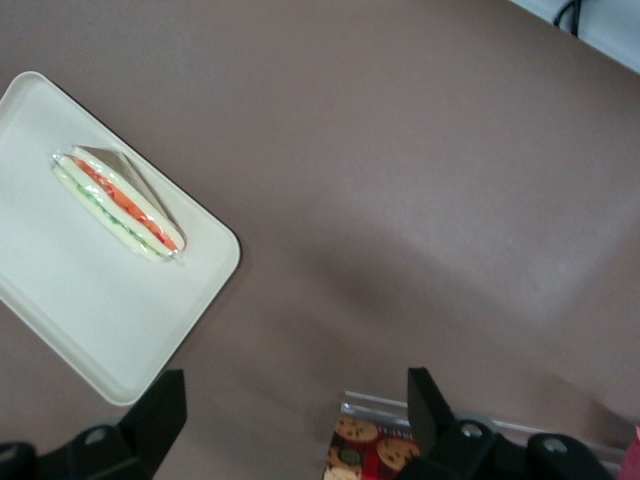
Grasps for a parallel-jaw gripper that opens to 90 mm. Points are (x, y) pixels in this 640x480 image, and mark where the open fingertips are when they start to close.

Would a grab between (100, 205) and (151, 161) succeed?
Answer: No

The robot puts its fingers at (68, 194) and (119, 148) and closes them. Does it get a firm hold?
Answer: Yes

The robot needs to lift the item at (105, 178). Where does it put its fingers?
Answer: [[99, 227], [149, 185]]

